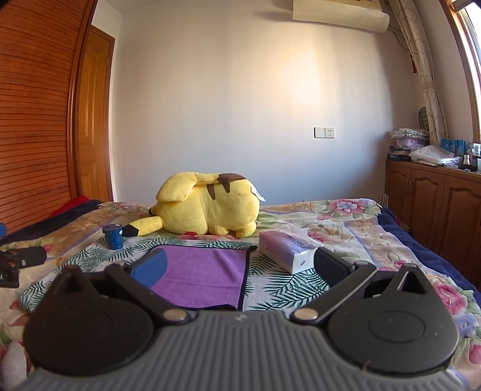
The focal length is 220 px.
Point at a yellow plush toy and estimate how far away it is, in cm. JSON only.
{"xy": [216, 204], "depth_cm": 75.1}
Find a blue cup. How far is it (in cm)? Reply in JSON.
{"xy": [112, 231], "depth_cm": 55.9}
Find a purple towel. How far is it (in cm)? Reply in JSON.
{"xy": [192, 277], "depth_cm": 45.0}
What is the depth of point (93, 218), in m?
0.78
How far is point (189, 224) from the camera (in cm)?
73.5
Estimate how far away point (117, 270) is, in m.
0.08
